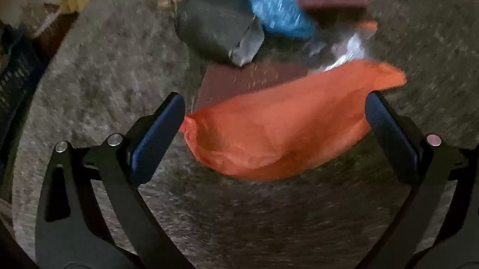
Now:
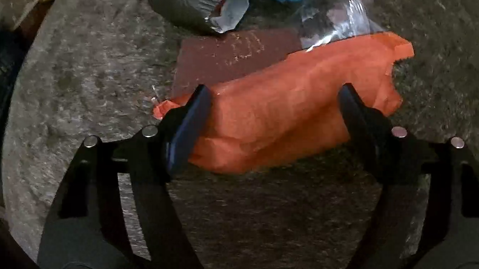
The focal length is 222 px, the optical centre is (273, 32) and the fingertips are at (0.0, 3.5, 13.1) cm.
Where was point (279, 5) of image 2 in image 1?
[290, 40]
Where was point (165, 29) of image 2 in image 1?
[190, 56]
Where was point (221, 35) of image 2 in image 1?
[241, 65]
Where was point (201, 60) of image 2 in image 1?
[223, 85]
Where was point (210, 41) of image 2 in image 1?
[231, 69]
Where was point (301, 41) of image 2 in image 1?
[308, 72]
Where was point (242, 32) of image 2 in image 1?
[259, 63]
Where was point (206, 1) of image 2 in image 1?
[228, 36]
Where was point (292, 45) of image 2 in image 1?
[301, 75]
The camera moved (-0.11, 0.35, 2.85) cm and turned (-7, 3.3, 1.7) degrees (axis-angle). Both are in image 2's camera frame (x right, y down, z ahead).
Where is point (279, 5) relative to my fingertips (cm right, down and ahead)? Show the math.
Match in image 1: (290, 40)
Lens distortion: small
Corrected for the turn = (290, 40) rotated by (7, -3.3, -1.7) degrees = (277, 13)
Disparity in y = 13 - 5 = 8 px, too small to triangulate
Depth by eye ≈ 19.3 cm
Right of the camera = (x - centre x) × depth / focal length = (279 - 273) × 19.3 / 222 = 0.5 cm
Down from the camera = (y - centre y) × depth / focal length = (5 - 32) × 19.3 / 222 = -2.3 cm
From the fingertips = (right, down, depth) - fingertips = (0.5, -2.3, 19.3) - (0.0, 3.5, 13.1) = (0.5, -5.8, 6.2) cm
Is that point where the fingertips would close? no
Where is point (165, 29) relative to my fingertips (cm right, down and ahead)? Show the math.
Match in image 1: (190, 56)
Lens distortion: too large to triangulate
Depth by eye ≈ 17.6 cm
Right of the camera ≈ -9.4 cm
Down from the camera ≈ -0.3 cm
From the fingertips = (right, down, depth) - fingertips = (-9.4, -0.3, 17.6) - (0.0, 3.5, 13.1) = (-9.4, -3.8, 4.5) cm
Is that point where the fingertips would close? no
